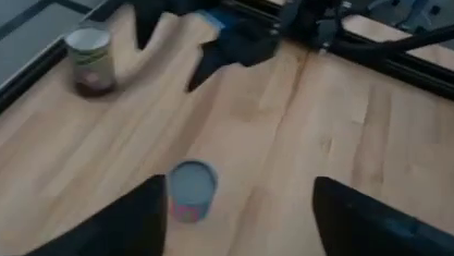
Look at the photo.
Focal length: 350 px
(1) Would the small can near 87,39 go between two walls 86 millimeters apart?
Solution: yes
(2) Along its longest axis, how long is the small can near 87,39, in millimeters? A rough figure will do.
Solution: 114
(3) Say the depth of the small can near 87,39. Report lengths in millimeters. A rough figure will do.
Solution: 513
